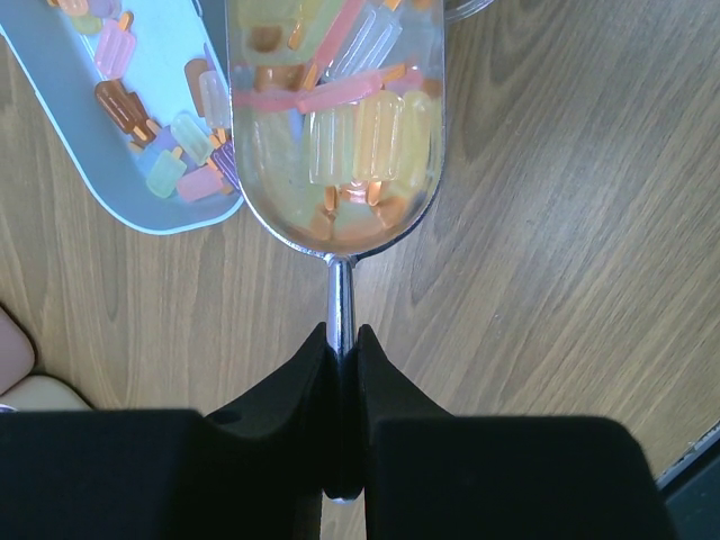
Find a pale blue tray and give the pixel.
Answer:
(168, 214)

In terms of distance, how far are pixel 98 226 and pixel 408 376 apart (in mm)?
233

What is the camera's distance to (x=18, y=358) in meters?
0.365

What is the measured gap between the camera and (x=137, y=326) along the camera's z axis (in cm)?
33.6

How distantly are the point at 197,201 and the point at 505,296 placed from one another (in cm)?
18.2

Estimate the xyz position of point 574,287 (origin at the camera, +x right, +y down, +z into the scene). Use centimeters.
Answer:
(11.2, 0.6, 23.2)

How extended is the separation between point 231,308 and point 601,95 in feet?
0.806

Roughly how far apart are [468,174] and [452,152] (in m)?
0.014

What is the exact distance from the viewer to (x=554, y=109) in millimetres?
195

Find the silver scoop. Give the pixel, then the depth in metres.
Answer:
(338, 214), 0.122 metres

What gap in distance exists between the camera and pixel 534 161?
207 millimetres

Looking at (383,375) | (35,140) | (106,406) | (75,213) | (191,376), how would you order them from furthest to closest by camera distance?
(106,406) > (191,376) > (75,213) > (35,140) > (383,375)

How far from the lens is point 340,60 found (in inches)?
4.45

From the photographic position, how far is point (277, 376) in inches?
3.81

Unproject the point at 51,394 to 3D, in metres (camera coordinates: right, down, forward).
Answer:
(-0.272, 0.104, 0.380)

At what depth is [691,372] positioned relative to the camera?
23.8 centimetres

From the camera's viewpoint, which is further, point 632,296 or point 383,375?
point 632,296

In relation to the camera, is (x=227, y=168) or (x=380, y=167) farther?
(x=227, y=168)

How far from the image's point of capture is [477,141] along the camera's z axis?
0.210 meters
